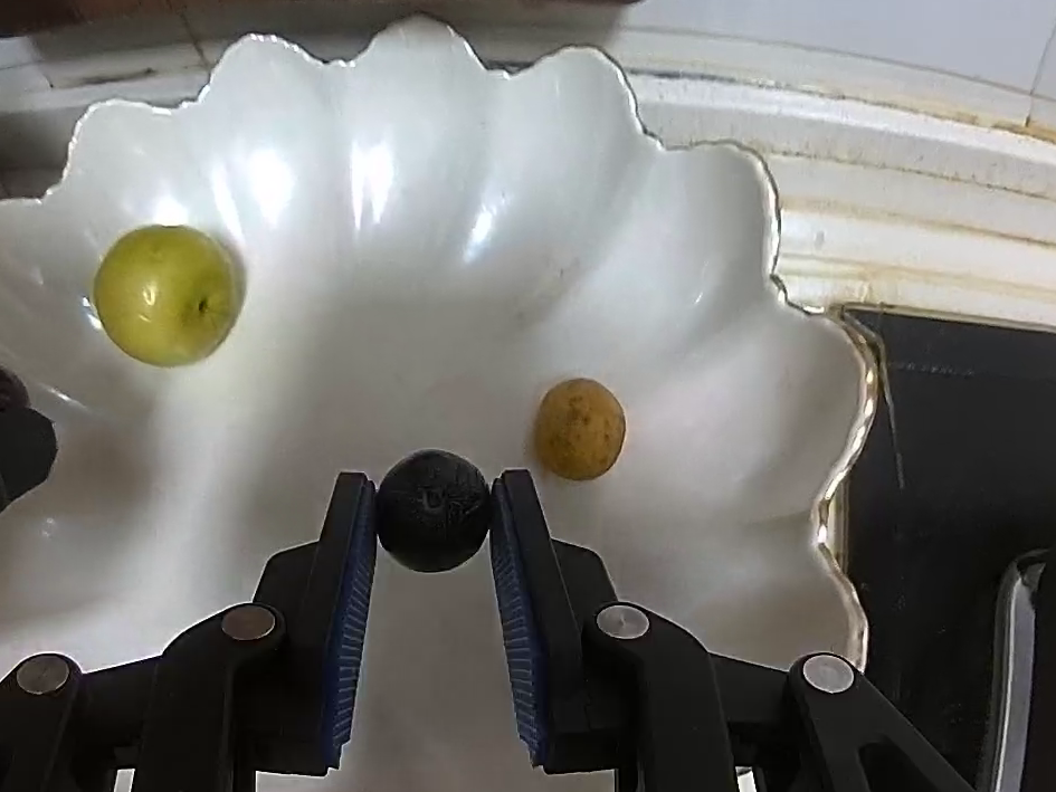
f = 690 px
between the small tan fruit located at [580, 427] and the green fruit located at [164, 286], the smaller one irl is the small tan fruit.
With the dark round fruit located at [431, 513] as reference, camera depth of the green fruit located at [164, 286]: farther.
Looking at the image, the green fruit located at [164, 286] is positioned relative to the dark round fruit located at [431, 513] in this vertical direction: up.
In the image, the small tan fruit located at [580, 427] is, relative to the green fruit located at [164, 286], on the right.
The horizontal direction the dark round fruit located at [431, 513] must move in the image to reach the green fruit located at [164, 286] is left.
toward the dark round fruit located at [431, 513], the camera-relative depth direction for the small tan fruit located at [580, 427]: closer
